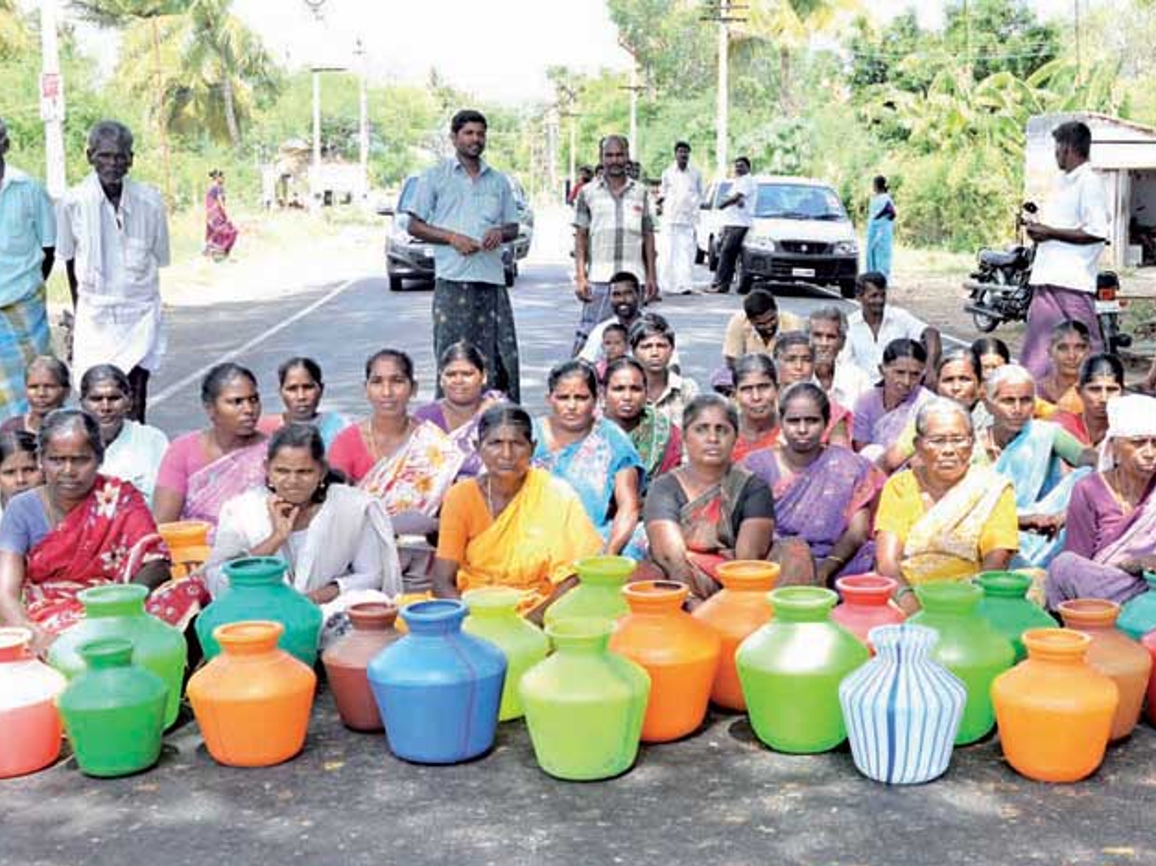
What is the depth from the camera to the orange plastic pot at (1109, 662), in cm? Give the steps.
Opposite edges: (1070, 600), (1127, 737)
True span parallel to the image plane: about 41.3 cm
Span in pixels = sqrt((1127 - 1070)^2 + (737 - 600)^2) = 148 px
Focal length: about 1540 px
Depth = focal length * true span / span in pixels = 1540 * 41.3 / 148 = 429.7 cm
